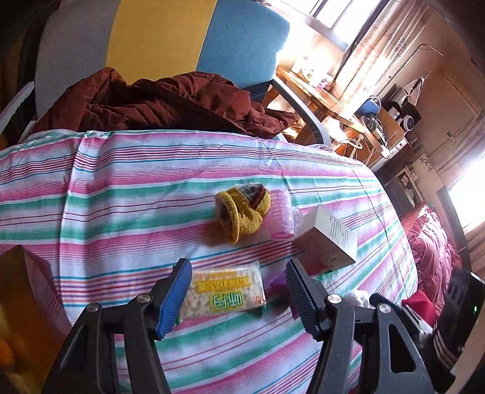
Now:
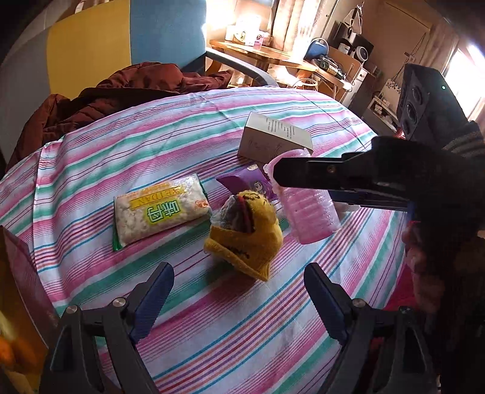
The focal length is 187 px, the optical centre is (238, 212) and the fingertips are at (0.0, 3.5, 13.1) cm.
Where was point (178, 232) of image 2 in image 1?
[231, 315]
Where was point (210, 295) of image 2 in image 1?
[246, 368]
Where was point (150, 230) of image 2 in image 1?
[211, 314]
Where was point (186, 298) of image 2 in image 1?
[226, 370]
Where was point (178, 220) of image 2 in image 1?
[237, 310]
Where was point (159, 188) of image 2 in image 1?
[226, 274]
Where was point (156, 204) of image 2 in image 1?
[222, 292]
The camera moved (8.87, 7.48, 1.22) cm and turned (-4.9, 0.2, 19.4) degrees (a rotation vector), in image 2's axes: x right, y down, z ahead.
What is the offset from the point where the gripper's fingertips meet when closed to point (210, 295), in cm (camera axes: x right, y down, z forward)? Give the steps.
Match in image 1: (246, 368)
Lens distortion: too large to triangulate
Depth ~ 15.6 cm
Right of the camera ~ -2.6 cm
Down from the camera ~ 7.5 cm
Offset = (right, down, depth) - fingertips = (-2.6, 7.5, 15.6) - (0.0, 3.5, 13.1) = (-2.6, 4.0, 2.5) cm
Is that point where the fingertips would close? no
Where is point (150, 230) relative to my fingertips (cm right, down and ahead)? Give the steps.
Match in image 1: (211, 314)
Lens distortion: too large to triangulate
Depth ~ 16.2 cm
Right of the camera ~ -8.3 cm
Down from the camera ~ 1.7 cm
Offset = (right, down, depth) - fingertips = (-8.3, 1.7, 16.2) - (0.0, 3.5, 13.1) = (-8.3, -1.8, 3.1) cm
Is that point where the fingertips would close? no
